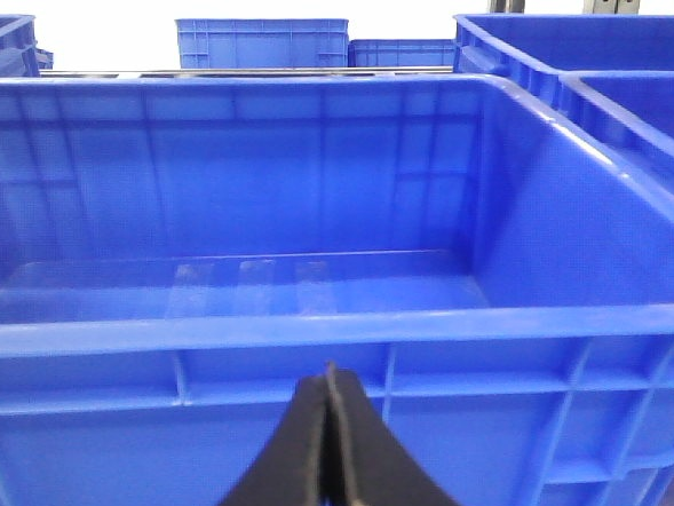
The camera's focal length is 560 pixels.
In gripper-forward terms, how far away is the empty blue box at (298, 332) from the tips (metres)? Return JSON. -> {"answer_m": 0.055}
